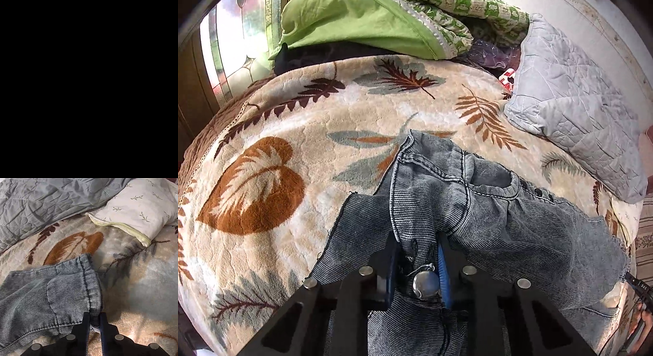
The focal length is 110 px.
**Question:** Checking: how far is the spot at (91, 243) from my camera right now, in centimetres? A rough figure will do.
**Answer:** 24 centimetres.

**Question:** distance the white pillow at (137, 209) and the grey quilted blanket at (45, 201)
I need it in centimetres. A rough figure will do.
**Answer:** 22 centimetres.

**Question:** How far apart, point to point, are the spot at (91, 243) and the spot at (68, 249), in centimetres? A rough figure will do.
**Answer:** 5 centimetres.

